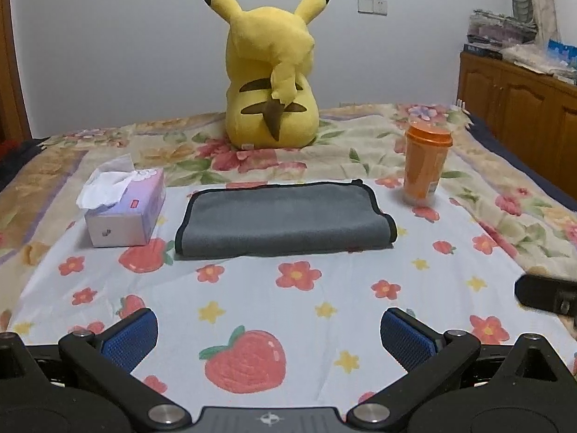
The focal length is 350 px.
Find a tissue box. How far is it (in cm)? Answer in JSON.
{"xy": [124, 225], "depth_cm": 45.5}
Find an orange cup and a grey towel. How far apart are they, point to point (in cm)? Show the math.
Orange cup: pixel (427, 143), depth ≈ 49.9 cm
Grey towel: pixel (321, 216), depth ≈ 51.0 cm
Offset in the image plane ≈ 21.0 cm
Depth offset = 51.0 - 49.9 = 1.1 cm
Total distance = √(offset in the image plane² + depth offset²) = √(21.0² + 1.1²) = 21.0 cm
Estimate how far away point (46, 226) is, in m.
0.538
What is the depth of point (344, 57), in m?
1.676
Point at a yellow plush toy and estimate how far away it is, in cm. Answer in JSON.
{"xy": [272, 107], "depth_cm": 75.2}
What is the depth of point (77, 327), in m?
0.338
